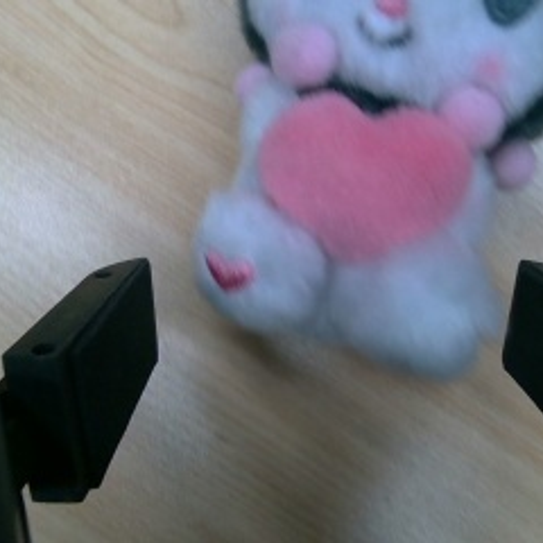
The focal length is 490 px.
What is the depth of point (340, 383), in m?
0.123
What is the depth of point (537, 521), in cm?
12.5
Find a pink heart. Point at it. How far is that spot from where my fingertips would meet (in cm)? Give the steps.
Where the fingertips would meet: pixel (327, 299), depth ≈ 11.2 cm
Pink heart: pixel (363, 179), depth ≈ 6.9 cm
Forward = object depth − fingertip depth = 6.9 − 11.2 = -4.3 cm
Right of the fingertips ≈ 0.2 cm
Down from the fingertips ≈ -1.9 cm
Total distance = √(forward² + right² + down²) = √((-4.3)² + 0.2² + (-1.9)²) = 4.7 cm
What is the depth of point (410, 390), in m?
0.123
